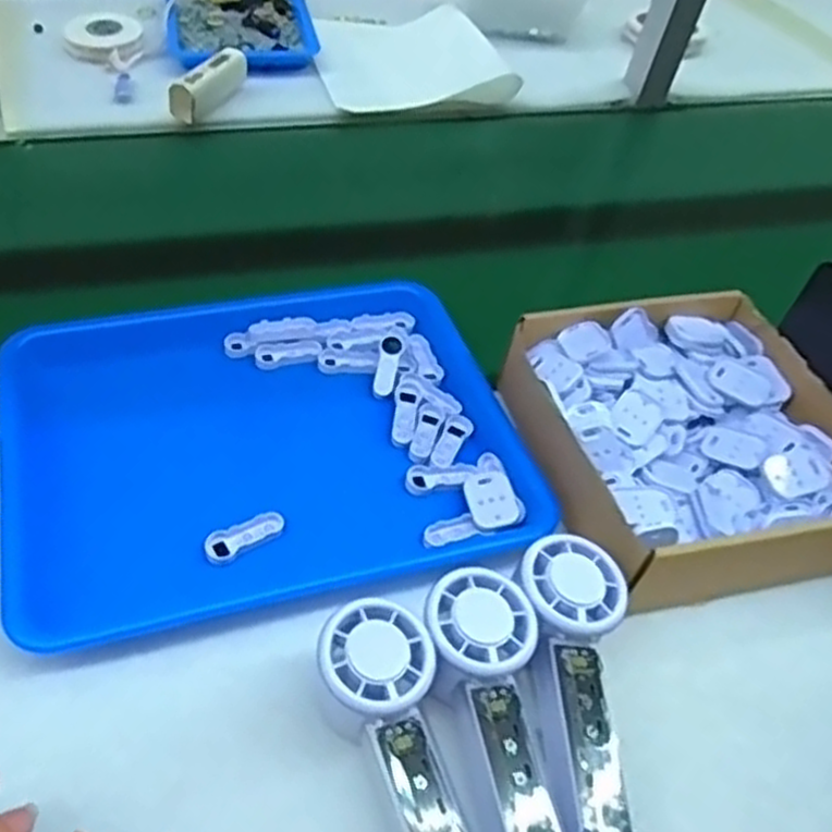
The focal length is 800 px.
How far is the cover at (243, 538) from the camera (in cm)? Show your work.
Edges: (204, 553), (285, 522)
Real size ≈ 5.4 cm
Size in pixels = √((285 − 204)² + (553 − 522)²) = 87 px
Depth = focal length × real size ÷ size in pixels = 800 × 5.4 ÷ 87 = 49.7 cm
